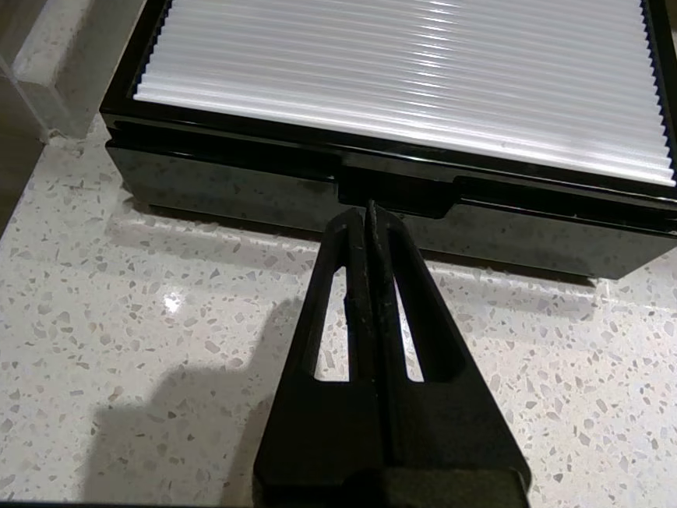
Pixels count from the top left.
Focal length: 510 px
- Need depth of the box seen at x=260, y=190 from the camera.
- approx. 0.192 m
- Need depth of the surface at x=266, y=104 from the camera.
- approx. 0.179 m
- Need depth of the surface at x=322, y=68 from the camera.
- approx. 0.188 m
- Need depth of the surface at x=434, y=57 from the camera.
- approx. 0.195 m
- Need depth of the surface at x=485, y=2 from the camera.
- approx. 0.210 m
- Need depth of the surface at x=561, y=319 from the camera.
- approx. 0.225 m
